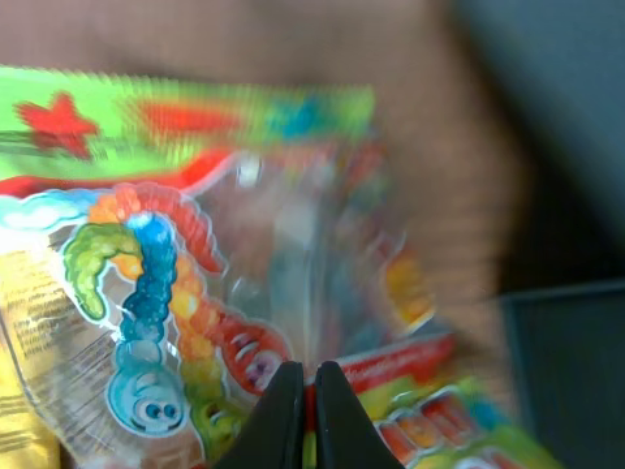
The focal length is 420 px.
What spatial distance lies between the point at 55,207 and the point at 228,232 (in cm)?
6.3

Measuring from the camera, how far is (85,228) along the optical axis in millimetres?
148

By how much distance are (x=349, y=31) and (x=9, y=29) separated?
0.478 ft

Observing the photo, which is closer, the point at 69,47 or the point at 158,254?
the point at 158,254

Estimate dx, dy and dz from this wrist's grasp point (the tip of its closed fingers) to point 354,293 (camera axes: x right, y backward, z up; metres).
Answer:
(0.018, -0.069, 0.011)

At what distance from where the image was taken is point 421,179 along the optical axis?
18.2 centimetres

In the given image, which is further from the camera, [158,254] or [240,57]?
[240,57]

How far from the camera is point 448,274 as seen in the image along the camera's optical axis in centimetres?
17.5

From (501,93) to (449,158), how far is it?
4.2 cm

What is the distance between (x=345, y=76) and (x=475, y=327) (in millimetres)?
120

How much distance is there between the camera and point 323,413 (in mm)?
69

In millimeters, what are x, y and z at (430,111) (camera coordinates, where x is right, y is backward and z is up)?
(52, -188, 55)

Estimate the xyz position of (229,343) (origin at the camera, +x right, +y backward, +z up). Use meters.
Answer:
(-0.029, -0.149, -0.038)

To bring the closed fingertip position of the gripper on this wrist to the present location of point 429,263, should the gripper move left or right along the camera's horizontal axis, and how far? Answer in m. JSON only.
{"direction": "right", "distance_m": 0.050}

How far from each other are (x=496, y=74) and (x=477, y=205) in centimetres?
6.4

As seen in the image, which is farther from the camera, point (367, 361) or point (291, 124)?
point (291, 124)

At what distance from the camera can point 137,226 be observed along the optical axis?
0.499ft

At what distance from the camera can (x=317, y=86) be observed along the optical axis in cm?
18.5

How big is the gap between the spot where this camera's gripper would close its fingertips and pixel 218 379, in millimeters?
60

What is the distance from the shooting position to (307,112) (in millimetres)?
182

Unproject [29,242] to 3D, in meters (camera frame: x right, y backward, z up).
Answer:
(-0.099, -0.145, -0.003)

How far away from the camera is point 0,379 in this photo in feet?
0.442

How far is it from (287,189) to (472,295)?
8.7 centimetres

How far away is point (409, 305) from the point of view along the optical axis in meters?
0.169

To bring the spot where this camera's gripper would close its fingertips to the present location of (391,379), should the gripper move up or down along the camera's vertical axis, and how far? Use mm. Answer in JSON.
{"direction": "down", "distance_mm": 20}
